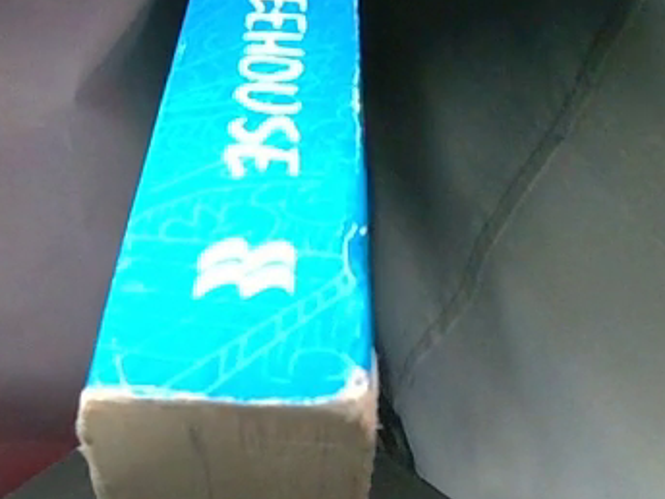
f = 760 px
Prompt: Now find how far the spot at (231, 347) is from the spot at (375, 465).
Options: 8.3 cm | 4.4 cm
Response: 4.4 cm

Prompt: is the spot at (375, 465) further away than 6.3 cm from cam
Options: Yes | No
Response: Yes

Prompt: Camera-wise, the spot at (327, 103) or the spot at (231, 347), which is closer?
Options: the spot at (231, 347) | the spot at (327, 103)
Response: the spot at (231, 347)

